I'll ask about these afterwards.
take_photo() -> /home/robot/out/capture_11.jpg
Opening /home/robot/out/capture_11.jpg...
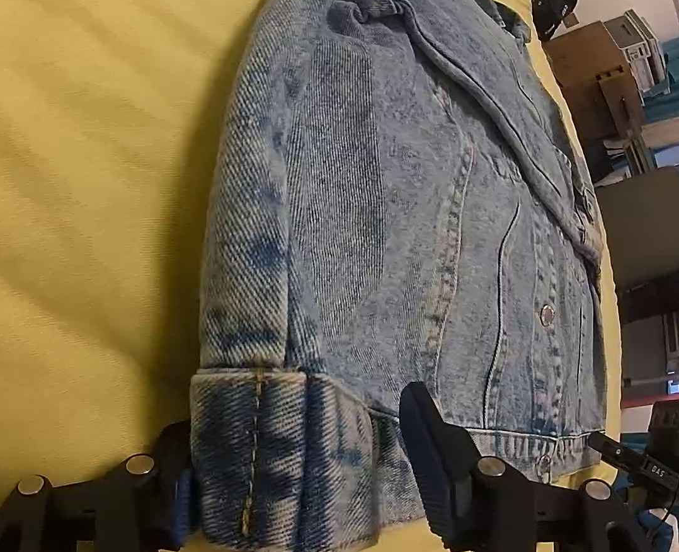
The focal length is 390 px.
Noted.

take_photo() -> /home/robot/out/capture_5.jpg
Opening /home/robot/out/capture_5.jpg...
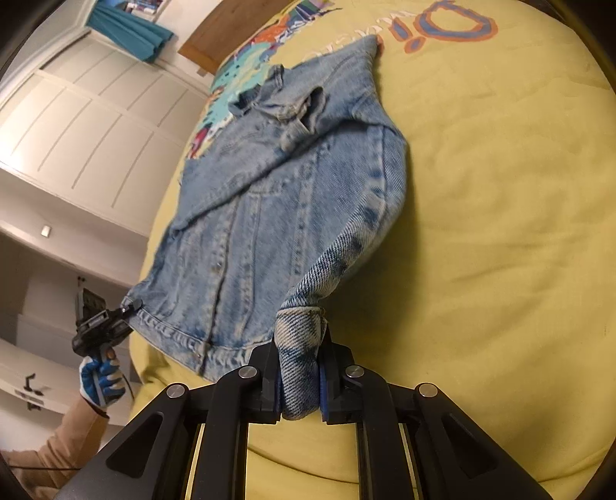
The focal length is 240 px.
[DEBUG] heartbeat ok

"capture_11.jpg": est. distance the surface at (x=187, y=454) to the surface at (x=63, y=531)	1.5 inches
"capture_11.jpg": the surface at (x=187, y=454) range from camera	3.1 inches
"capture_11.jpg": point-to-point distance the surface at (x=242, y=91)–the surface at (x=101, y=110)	1.8 inches
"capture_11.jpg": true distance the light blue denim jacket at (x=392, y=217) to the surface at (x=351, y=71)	2.6 inches
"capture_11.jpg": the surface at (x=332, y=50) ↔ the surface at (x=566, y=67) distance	80.6 inches
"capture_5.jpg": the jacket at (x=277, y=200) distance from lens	9.2 inches
